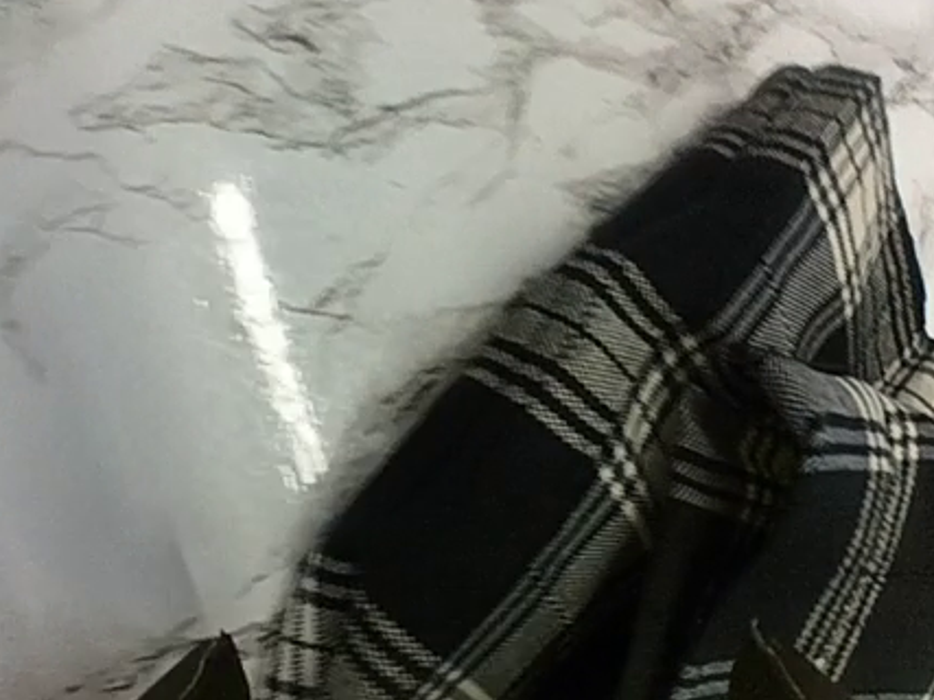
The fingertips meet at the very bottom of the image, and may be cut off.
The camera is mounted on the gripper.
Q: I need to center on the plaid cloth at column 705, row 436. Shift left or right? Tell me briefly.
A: Pretty sure it's right.
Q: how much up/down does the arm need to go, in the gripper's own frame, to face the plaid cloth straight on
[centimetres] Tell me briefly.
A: Shift 0.4 centimeters up to line up.
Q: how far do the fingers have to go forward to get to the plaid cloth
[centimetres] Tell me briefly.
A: 5.3 centimeters forward.
